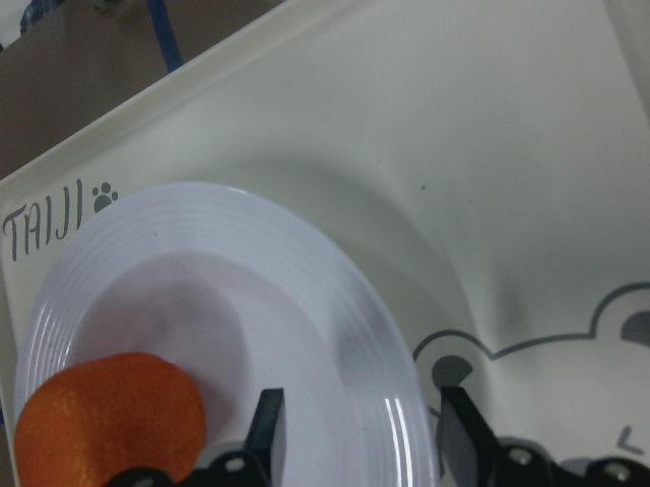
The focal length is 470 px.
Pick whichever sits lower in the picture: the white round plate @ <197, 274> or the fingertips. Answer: The fingertips.
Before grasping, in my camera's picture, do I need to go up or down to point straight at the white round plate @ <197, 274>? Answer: Up.
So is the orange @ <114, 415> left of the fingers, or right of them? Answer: Left.
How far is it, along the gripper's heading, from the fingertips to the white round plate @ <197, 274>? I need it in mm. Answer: Around 64 millimeters.
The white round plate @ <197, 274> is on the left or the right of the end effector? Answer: Left.
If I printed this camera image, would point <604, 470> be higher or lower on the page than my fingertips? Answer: Lower.
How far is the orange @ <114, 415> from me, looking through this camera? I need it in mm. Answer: Around 184 millimeters.
